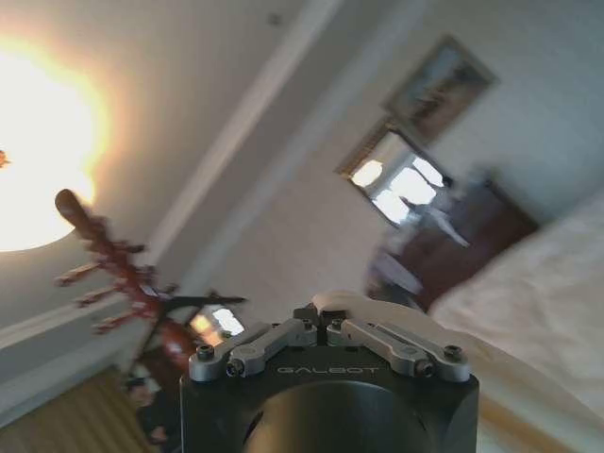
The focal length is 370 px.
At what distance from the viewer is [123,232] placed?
10.873 feet

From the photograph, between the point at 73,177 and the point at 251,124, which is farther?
the point at 251,124

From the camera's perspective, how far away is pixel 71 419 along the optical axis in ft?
14.643

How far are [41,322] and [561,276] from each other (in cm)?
399.3

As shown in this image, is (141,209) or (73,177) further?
(141,209)

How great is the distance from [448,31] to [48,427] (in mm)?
5911

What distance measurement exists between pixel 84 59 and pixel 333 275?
3.068m

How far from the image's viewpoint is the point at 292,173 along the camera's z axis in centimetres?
412.9

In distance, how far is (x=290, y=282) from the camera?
4416 mm

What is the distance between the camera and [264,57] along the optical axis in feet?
9.051

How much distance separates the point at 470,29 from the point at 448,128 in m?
0.830

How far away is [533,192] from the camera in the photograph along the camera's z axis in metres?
3.143

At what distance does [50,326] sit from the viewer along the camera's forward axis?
11.283ft

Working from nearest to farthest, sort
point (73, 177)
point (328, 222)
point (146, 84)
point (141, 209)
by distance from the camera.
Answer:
1. point (73, 177)
2. point (146, 84)
3. point (141, 209)
4. point (328, 222)

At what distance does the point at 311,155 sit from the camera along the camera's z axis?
13.078 feet

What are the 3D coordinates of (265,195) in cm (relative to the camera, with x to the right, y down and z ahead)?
(-36.5, -39.0, 431.5)

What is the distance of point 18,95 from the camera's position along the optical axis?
1701 millimetres

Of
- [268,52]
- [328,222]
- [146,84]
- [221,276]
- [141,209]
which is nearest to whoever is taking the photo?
[146,84]

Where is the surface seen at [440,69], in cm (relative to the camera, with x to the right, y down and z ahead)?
(128.4, -143.6, 328.9)

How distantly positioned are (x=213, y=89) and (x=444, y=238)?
7.134 feet

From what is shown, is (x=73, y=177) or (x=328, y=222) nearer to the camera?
(x=73, y=177)

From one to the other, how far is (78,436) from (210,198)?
132.57 inches

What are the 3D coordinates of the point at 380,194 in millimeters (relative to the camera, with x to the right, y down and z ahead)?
(839, -346, 3708)
